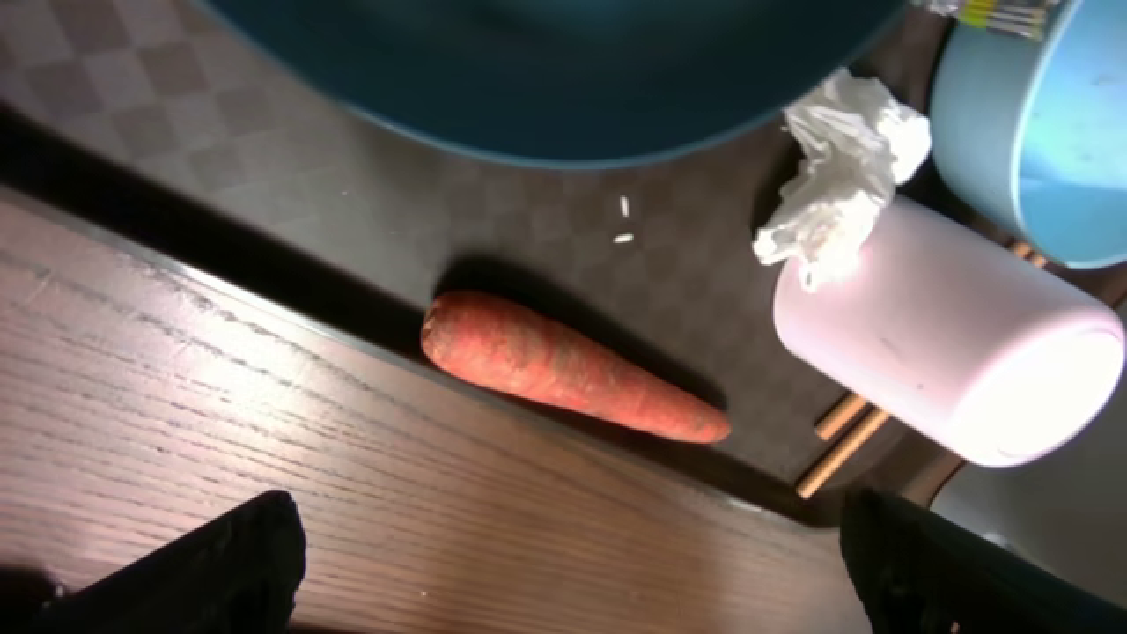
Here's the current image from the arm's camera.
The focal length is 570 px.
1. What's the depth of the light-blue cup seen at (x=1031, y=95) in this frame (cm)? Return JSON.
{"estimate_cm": 15.7}
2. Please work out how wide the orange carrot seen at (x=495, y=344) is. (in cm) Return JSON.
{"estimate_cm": 2.4}
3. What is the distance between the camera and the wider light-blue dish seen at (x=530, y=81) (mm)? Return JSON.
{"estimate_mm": 143}
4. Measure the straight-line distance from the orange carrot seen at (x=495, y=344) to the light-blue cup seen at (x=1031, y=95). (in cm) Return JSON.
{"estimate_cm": 16.6}
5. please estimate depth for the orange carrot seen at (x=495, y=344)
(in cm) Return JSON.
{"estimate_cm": 17.2}
